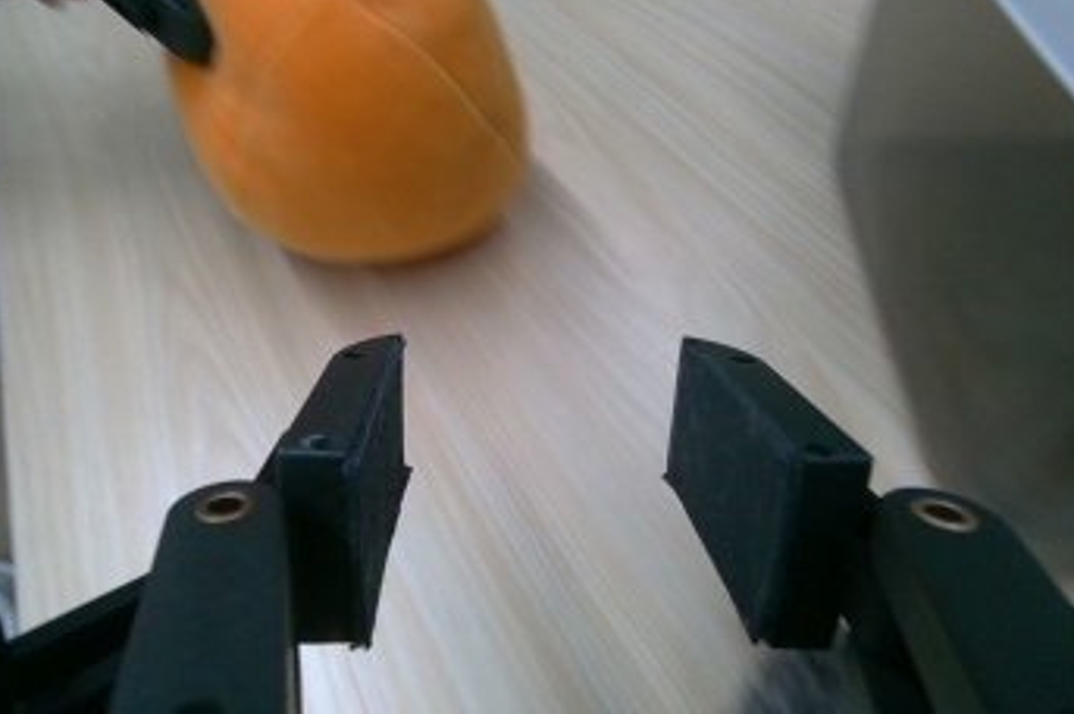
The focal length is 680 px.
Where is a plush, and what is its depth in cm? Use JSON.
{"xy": [349, 108], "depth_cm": 19.3}
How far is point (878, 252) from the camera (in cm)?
25.1
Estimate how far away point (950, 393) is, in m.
0.208
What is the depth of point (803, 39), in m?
0.353
